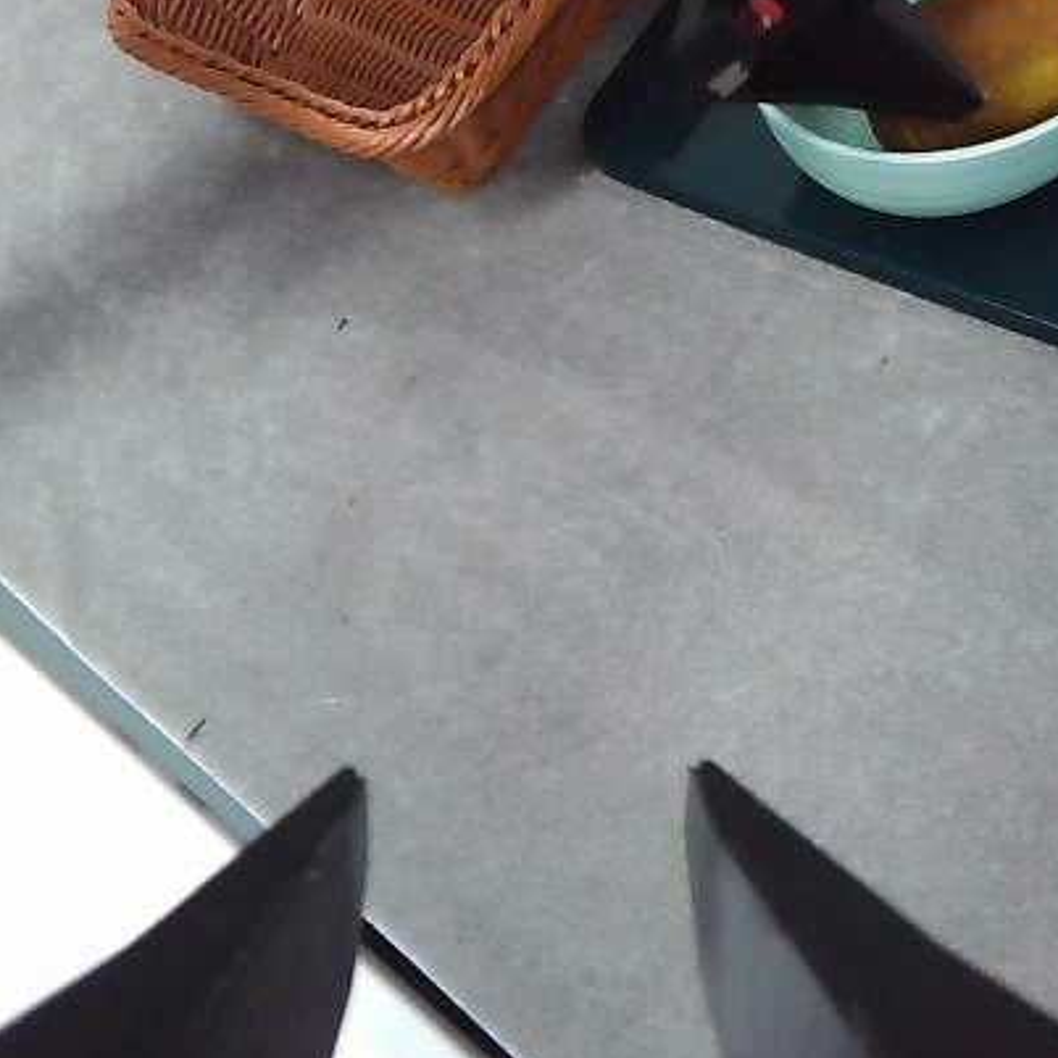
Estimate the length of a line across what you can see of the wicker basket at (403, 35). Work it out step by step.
Actual span: about 18.4 cm
Edges: (117, 38), (590, 38)
Span in the image = 590 - 117 = 473 px
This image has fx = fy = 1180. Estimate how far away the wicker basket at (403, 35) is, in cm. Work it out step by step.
Distance = focal length * actual span / span in the image = 1180 * 18.4 / 473 = 45.9 cm
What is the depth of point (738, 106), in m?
0.424
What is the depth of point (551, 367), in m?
0.407
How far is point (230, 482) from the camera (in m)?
0.433
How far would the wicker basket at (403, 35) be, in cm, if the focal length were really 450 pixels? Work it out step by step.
Distance = focal length * actual span / span in the image = 450 * 18.4 / 473 = 17.5 cm
